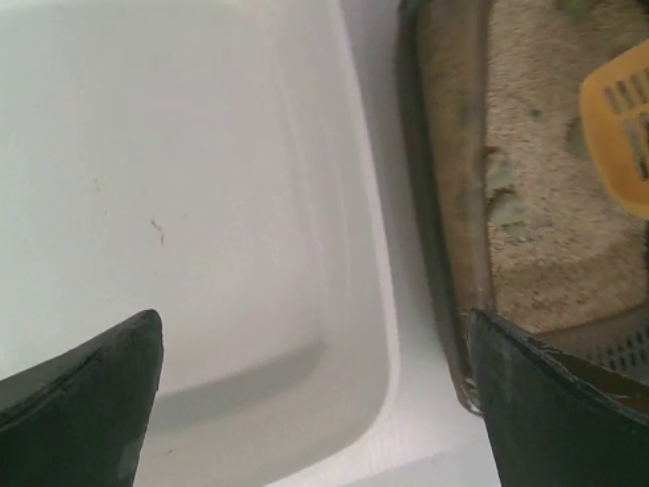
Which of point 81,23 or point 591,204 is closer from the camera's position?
point 81,23

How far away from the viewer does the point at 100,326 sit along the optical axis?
0.357 m

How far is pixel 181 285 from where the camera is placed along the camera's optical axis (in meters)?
0.371

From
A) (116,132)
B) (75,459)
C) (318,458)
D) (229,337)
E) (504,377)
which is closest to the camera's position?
(75,459)

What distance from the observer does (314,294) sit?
1.307 ft

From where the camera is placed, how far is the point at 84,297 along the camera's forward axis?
1.158 ft

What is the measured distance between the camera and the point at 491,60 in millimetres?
412

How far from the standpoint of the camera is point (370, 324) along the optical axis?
352 mm

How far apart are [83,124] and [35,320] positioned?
136 mm

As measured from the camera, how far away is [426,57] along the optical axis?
0.344 metres

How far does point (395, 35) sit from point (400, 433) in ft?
1.057

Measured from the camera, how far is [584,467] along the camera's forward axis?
0.084 m

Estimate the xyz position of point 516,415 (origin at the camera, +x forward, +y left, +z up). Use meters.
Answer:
(0.113, -0.042, -0.038)

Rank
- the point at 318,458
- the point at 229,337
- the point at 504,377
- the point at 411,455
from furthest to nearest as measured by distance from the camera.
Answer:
the point at 411,455 → the point at 229,337 → the point at 318,458 → the point at 504,377

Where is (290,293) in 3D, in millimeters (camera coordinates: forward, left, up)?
(393, 26, -38)

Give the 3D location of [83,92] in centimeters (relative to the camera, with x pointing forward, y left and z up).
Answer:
(34.8, 16.2, 10.1)

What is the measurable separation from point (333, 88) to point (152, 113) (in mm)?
128

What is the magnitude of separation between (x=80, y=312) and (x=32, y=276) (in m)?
0.039

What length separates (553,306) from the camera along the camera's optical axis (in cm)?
44.3

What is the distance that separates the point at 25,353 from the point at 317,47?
0.284 metres

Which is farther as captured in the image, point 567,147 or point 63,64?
point 567,147

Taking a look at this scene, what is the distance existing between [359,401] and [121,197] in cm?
21.7
